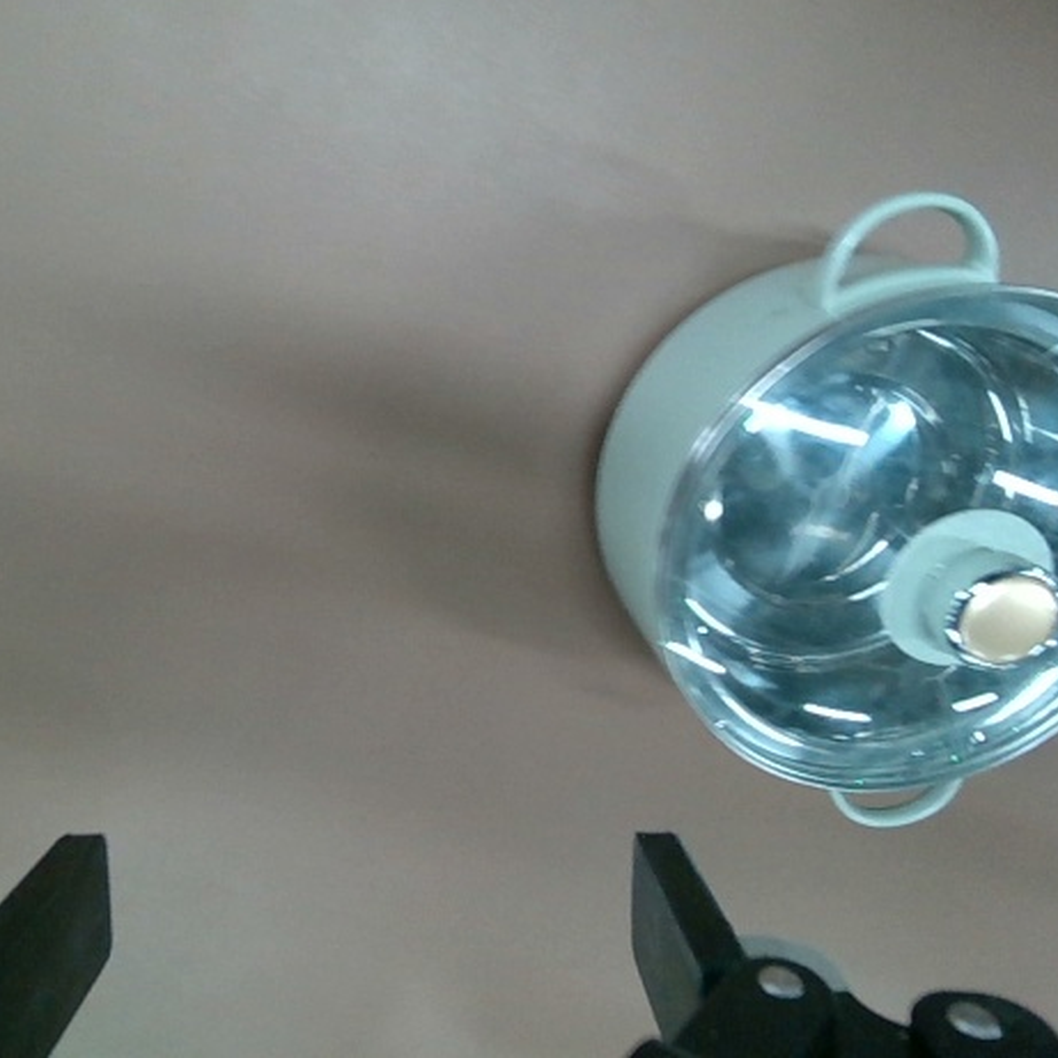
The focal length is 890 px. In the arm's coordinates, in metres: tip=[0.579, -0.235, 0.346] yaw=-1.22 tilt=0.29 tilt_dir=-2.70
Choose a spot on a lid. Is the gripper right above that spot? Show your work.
Lid: pixel (1006, 540)
Where the gripper would land: (390, 392)
Error right in the image ≈ 0.243 m
Error up in the image ≈ -0.024 m
Image right, in the arm's axes = (cos(yaw), sin(yaw)) = (cos(-1.22), sin(-1.22)) = (0.344, -0.939)
Image up, in the arm's axes = (-sin(yaw), cos(yaw)) = (0.939, 0.344)
Move = error right * image right + error up * image up = 0.243 * (0.344, -0.939) + (-0.024) * (0.939, 0.344) = (0.061, -0.236) m
Goal = tip + move = (0.579, -0.235) + (0.061, -0.236) = (0.640, -0.471) m
Length of the move = sqrt(0.061^2 + (-0.236)^2) = 0.244 m
Lined up (within 0.02 m)? 0.244 >= 0.02, so no
